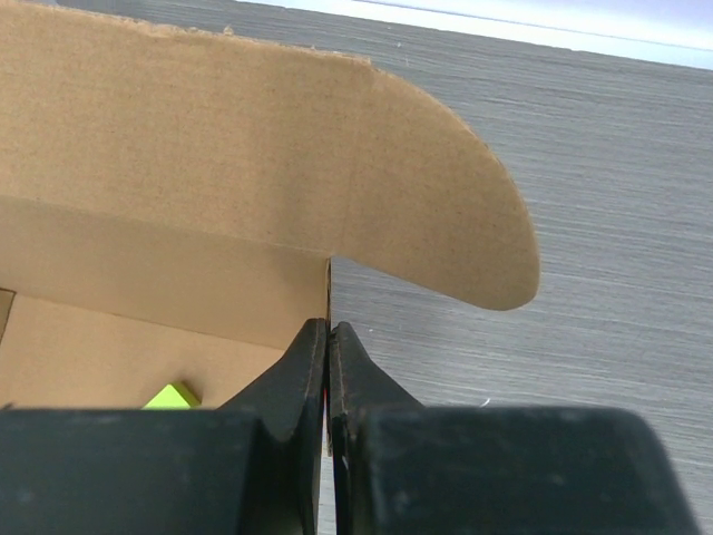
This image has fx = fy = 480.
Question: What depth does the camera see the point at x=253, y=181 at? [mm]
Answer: Roughly 99 mm.

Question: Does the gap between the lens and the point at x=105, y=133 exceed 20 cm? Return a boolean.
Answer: false

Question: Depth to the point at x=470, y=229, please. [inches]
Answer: The point at x=470, y=229 sits about 4.1 in away.

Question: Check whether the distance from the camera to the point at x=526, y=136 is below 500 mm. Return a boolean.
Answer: true

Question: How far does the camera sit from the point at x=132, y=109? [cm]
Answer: Its depth is about 9.2 cm.

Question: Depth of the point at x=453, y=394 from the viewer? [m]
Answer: Roughly 0.371 m.

